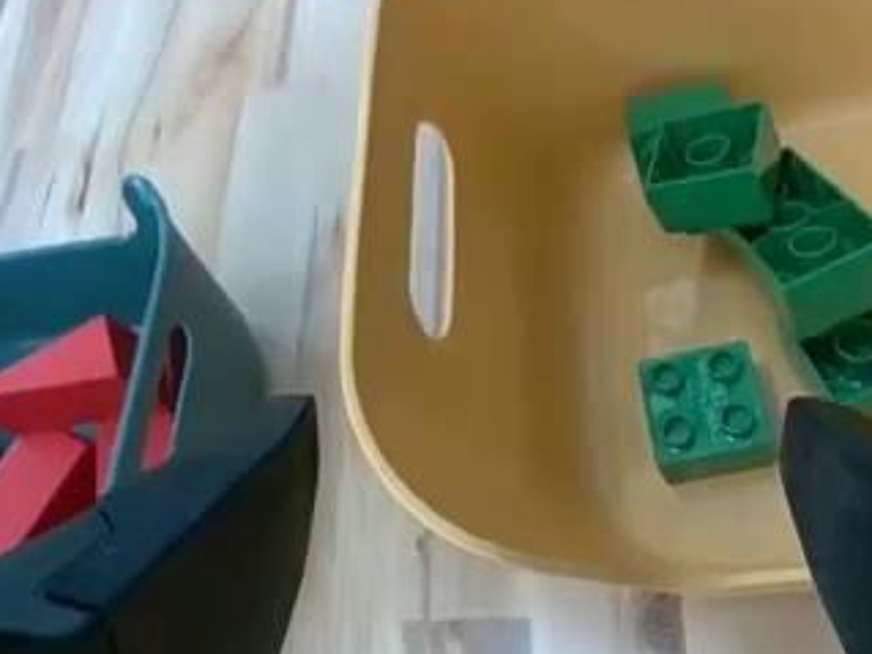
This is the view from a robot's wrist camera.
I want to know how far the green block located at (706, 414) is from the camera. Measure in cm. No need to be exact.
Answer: Roughly 25 cm from the viewpoint.
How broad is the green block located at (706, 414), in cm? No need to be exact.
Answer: I'd estimate 3 cm.
